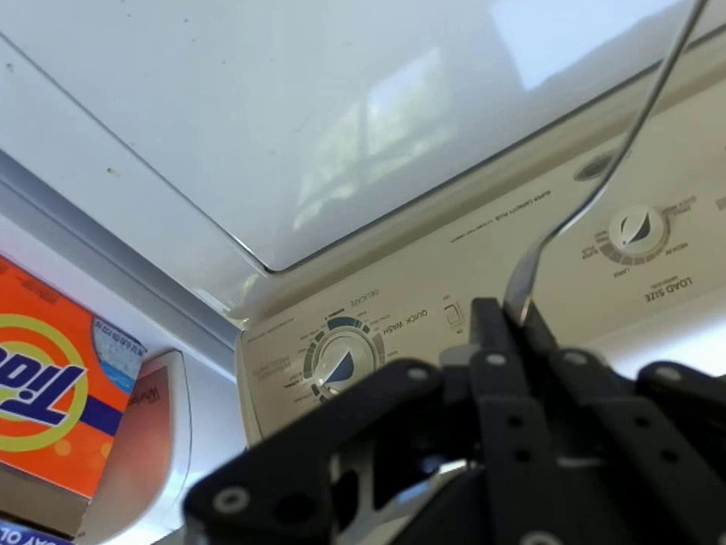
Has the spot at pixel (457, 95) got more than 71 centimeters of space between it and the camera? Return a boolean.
False
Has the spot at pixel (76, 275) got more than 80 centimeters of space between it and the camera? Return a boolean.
False
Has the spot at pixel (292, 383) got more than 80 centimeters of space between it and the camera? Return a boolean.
False
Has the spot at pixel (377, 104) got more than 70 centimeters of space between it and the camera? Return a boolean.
False
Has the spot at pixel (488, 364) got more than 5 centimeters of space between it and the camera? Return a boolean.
True
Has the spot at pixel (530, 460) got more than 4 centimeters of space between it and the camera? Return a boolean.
True
